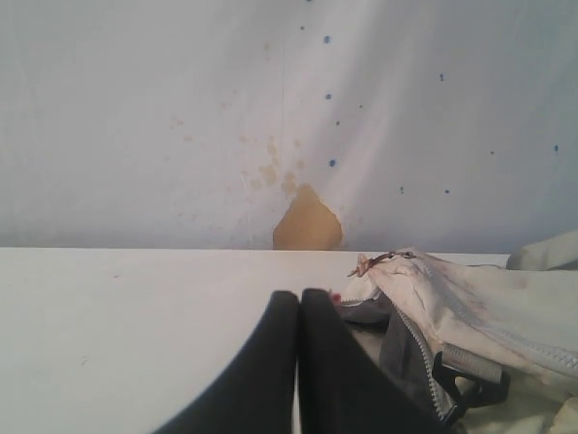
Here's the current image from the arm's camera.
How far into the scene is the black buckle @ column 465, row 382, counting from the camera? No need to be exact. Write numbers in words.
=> Thirty-four centimetres.
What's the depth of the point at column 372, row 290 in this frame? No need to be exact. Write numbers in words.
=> Forty-eight centimetres.
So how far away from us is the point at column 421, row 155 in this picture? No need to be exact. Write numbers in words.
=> Seventy-four centimetres.
